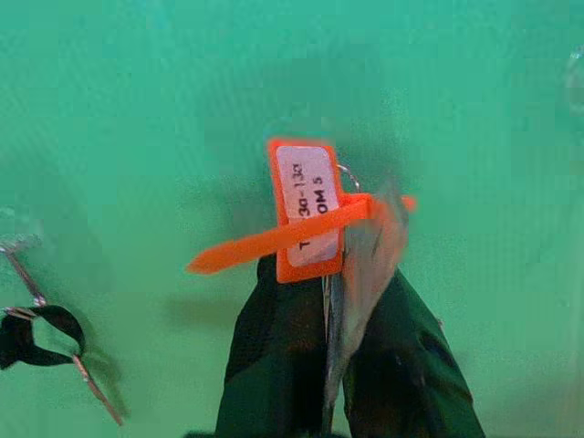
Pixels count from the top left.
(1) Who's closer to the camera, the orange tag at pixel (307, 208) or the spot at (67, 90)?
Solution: orange tag at pixel (307, 208)
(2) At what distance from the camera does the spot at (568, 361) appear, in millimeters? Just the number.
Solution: 157
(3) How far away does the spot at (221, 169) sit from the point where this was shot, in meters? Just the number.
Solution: 0.120
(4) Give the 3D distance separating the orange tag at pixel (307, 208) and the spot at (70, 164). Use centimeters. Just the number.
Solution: 8.4
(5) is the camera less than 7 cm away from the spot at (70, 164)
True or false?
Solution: False
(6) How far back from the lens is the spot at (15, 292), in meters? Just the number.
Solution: 0.138
